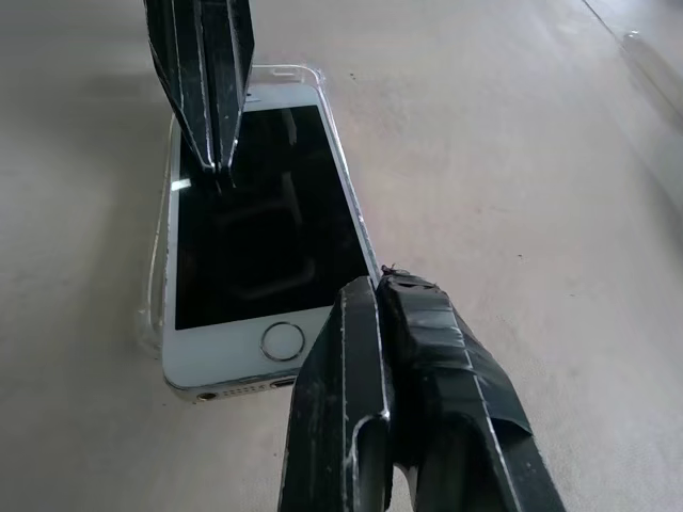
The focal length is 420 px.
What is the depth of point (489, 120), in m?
0.183
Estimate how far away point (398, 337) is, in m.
0.069
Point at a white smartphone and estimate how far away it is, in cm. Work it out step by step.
Pixel: (259, 260)
Opposite edges: (168, 242), (368, 242)
Apparent span = 368 - 168 = 200 px
Real span ~ 5.8 cm
Depth = focal length * real span / apparent span = 420 * 5.8 / 200 = 12.2 cm
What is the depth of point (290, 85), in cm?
16.4
